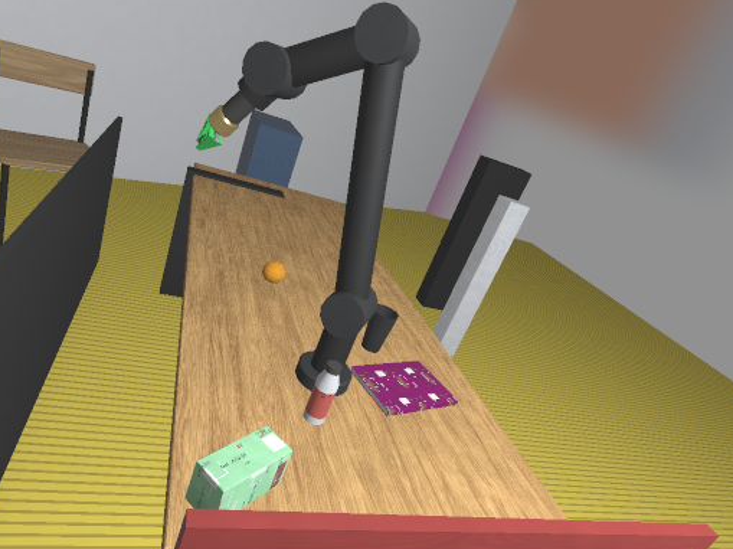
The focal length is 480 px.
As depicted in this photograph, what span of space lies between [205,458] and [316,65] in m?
0.671

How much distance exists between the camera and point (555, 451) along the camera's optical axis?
2326mm

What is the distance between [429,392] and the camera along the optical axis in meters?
1.154

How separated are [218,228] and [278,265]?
0.374 m

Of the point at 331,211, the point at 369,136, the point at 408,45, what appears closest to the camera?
the point at 408,45

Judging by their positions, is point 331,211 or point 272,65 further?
point 331,211

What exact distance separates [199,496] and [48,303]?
3.165 feet

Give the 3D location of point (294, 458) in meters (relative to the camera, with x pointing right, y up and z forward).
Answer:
(-0.125, -0.315, 0.824)

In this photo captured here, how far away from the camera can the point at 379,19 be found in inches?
31.09

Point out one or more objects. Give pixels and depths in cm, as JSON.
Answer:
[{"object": "book", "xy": [402, 386], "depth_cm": 113.2}, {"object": "bottle", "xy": [323, 394], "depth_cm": 89.4}, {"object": "cup", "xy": [379, 327], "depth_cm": 121.3}, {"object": "box", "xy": [239, 471], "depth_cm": 66.3}]

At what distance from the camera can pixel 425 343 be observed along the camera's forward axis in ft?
4.621

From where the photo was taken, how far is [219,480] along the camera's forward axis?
63.7 centimetres

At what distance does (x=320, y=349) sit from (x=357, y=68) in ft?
1.801

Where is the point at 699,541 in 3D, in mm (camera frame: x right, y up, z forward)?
(477, -384, 736)

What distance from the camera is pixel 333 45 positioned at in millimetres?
836

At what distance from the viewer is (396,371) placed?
46.68 inches

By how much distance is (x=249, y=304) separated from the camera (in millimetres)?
1233

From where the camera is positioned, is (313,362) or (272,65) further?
(313,362)
